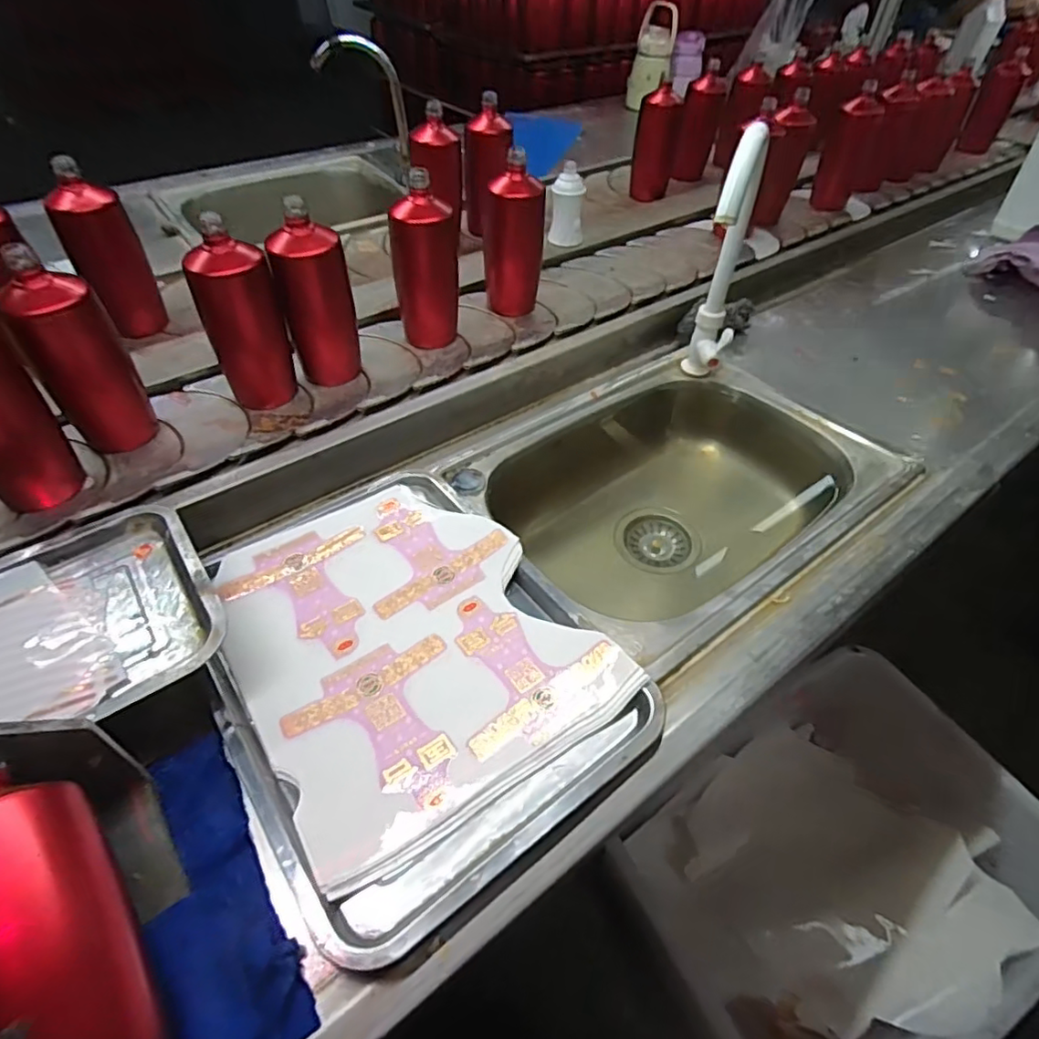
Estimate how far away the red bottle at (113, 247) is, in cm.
75.1
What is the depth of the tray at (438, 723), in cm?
49.7
